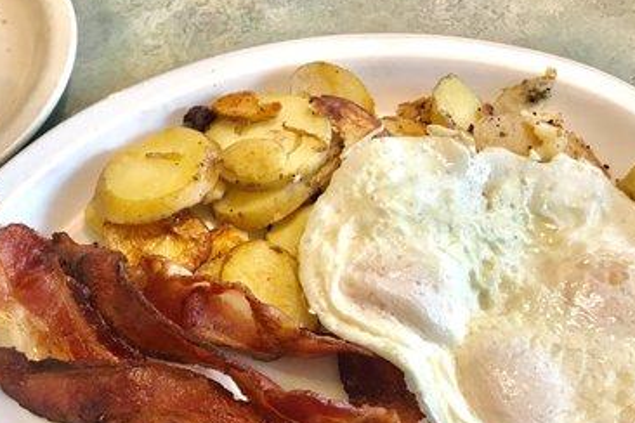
What distance is the spot at pixel [517, 4] from the camera at? I need it in cm.
I'd say 62cm.
Quick one: depth of the pan fried potato at pixel [157, 175]? I need it in cm.
Its depth is about 49cm.
Let me know the depth of the browned potato slice at pixel [285, 134]. I need it in cm.
Estimated at 50cm.
Checking: how far is the spot at pixel [248, 240] from my camera right now? I need it in cm.
Maybe 49cm.
Give me the depth of the spot at pixel [335, 363]. I need it in cm.
Looks like 47cm.
